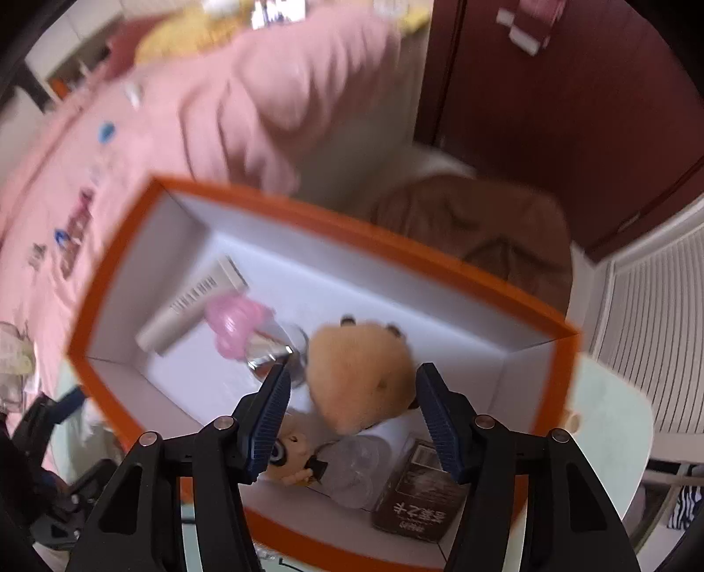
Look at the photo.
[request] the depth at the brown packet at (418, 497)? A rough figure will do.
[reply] 10 centimetres.
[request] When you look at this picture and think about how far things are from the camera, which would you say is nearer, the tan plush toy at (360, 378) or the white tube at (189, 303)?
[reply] The tan plush toy.
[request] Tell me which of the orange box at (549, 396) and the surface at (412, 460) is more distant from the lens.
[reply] The surface at (412, 460).
